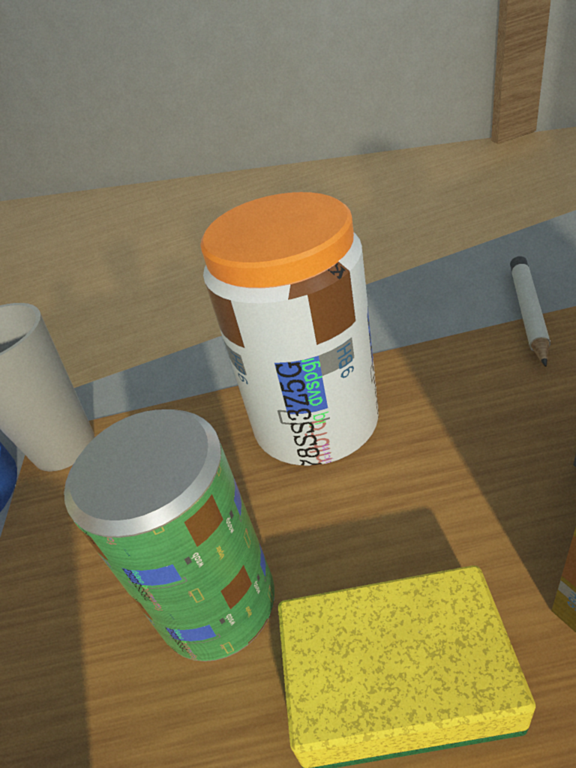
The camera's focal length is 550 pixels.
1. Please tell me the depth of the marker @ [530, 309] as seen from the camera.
42.1 cm.
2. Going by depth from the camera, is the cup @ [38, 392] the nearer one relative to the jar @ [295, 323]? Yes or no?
No.
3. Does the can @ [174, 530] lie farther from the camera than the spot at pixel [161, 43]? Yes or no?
No.
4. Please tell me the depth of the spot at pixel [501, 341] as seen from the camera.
42.0 cm.
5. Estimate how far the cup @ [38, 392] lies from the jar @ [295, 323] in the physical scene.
18.6 cm.
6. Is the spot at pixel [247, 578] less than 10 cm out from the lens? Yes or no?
No.
